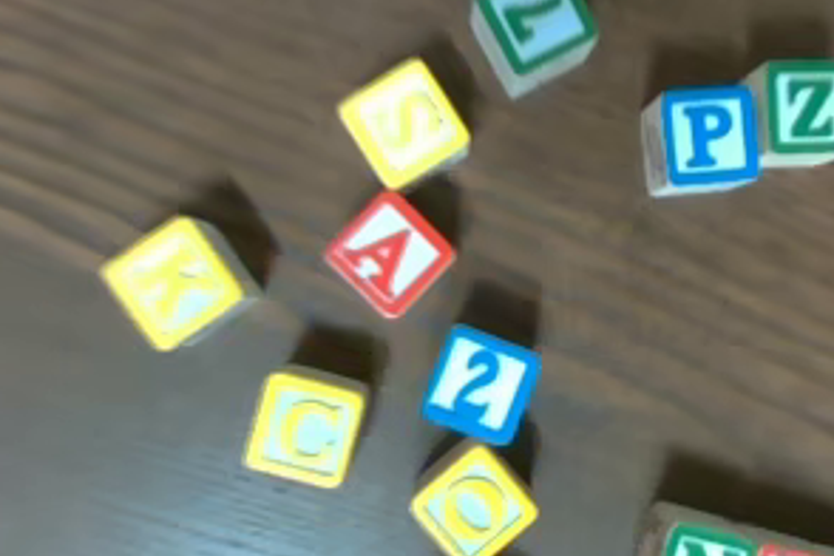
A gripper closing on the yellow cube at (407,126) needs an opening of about 0.030 metres.
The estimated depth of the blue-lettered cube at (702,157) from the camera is 0.290 metres.
